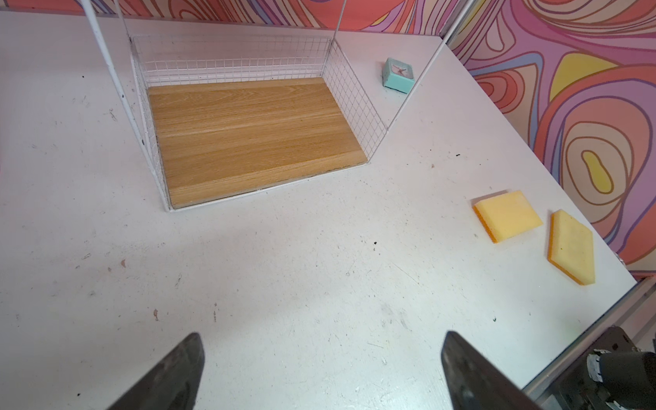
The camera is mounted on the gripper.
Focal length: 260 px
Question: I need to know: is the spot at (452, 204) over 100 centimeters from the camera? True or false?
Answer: False.

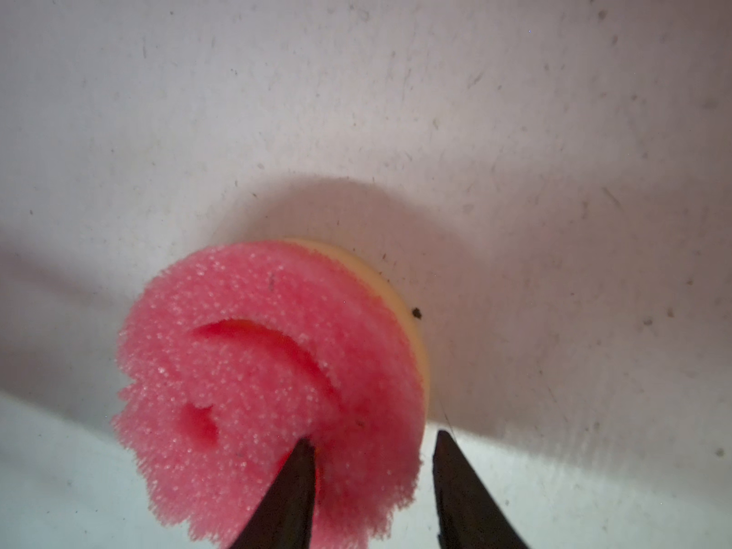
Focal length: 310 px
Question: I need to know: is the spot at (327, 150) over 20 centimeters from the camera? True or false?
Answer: False.

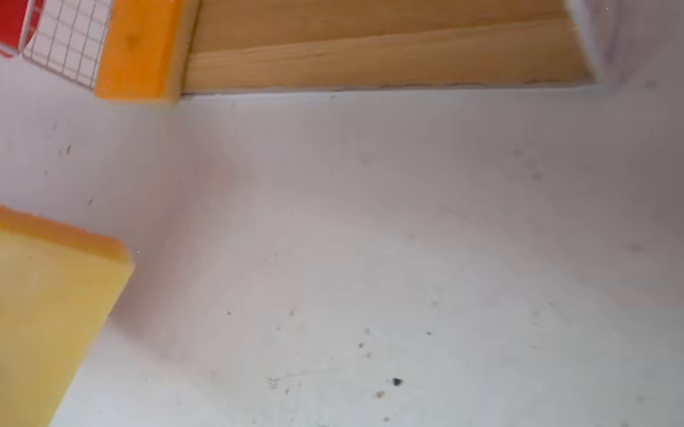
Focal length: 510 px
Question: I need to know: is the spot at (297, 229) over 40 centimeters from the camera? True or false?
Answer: False.

